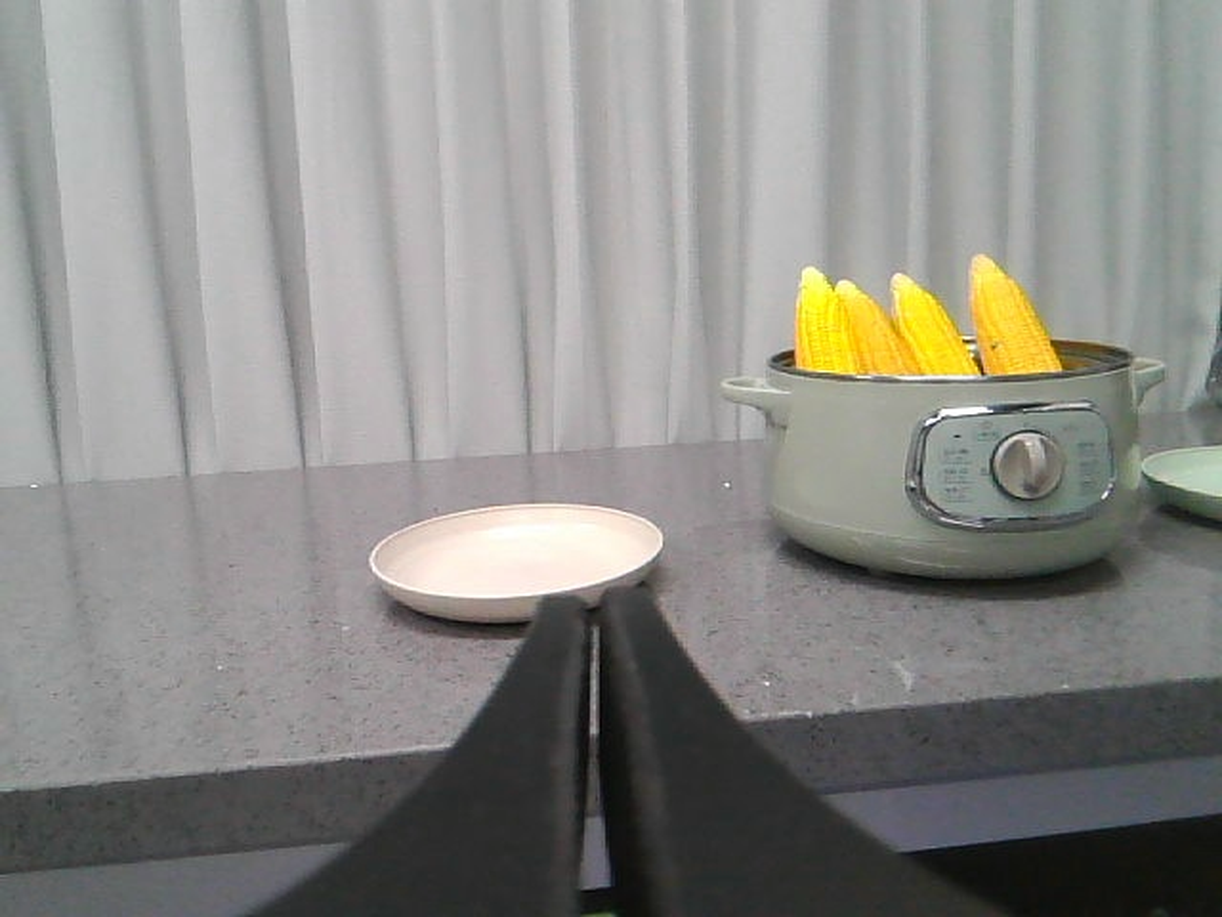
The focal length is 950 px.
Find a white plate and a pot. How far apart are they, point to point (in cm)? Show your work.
White plate: pixel (478, 564), depth ≈ 66.3 cm
Pot: pixel (927, 476), depth ≈ 56.4 cm
Offset across the image ≈ 28.5 cm
Depth offset = 66.3 - 56.4 = 9.9 cm
Straight-line distance = √(offset across the image² + depth offset²) = √(28.5² + 9.9²) = 30.2 cm
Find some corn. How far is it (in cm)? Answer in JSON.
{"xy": [1012, 339], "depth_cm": 69.0}
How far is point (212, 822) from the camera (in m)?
0.435
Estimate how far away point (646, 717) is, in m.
0.088
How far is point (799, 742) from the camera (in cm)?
45.5
